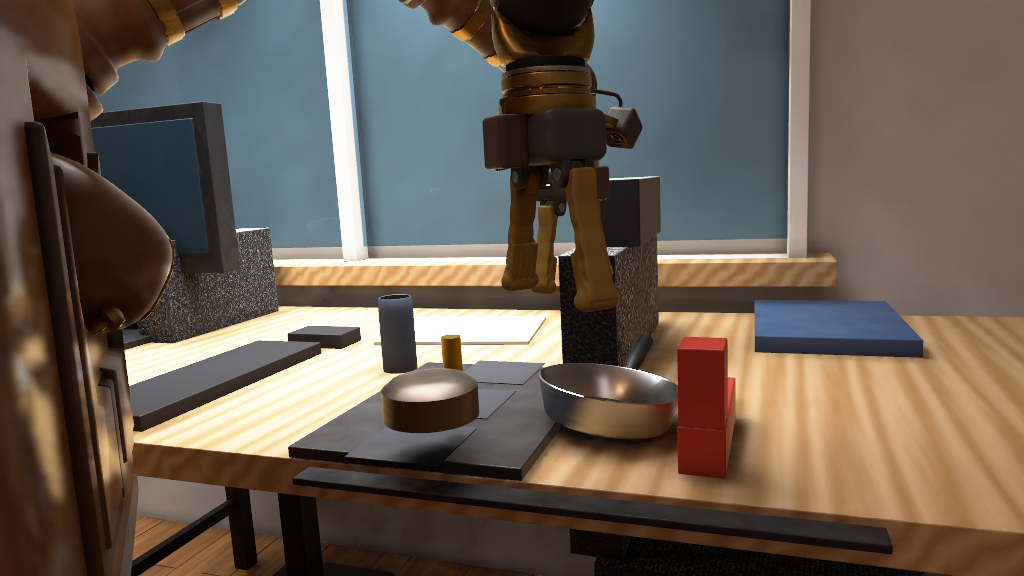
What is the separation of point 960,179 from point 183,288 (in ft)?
5.22

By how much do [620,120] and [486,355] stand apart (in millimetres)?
715

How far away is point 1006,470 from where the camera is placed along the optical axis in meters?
0.66

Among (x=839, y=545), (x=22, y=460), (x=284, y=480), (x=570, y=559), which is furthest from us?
(x=570, y=559)

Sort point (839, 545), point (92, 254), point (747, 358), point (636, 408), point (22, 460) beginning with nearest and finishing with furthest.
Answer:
point (22, 460) < point (92, 254) < point (839, 545) < point (636, 408) < point (747, 358)

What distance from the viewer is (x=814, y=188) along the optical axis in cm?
145.1

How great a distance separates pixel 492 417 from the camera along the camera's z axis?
0.84 m

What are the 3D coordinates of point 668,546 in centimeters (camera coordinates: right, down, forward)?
(23.6, 39.0, 103.9)

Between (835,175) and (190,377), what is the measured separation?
1283 millimetres

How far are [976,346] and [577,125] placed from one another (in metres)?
0.96

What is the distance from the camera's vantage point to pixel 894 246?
142.0 cm

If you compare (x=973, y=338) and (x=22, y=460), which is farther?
(x=973, y=338)

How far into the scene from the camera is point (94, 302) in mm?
319

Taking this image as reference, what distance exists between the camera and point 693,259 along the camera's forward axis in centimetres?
145.8

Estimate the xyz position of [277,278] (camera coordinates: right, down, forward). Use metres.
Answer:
(-0.597, -0.024, 1.755)

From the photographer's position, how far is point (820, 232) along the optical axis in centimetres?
146.1

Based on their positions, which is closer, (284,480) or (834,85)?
(284,480)

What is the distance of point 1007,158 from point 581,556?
129.9 cm

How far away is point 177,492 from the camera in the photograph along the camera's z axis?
7.239 ft

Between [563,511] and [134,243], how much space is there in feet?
1.40

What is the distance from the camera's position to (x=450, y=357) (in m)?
0.76

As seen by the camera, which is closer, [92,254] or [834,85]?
[92,254]

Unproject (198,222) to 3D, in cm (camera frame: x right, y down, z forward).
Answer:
(-63.6, -13.3, 139.7)
